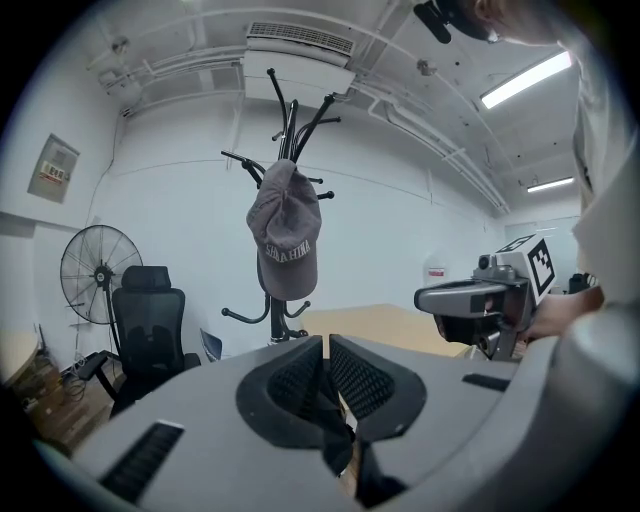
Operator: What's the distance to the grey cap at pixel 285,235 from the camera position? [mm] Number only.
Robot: 234
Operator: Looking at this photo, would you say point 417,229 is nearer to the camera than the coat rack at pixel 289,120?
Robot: Nope.
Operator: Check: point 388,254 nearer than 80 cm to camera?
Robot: Nope.
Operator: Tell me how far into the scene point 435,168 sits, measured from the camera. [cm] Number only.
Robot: 203.6
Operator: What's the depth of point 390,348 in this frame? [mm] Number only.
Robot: 80
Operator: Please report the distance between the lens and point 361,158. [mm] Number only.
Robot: 1568
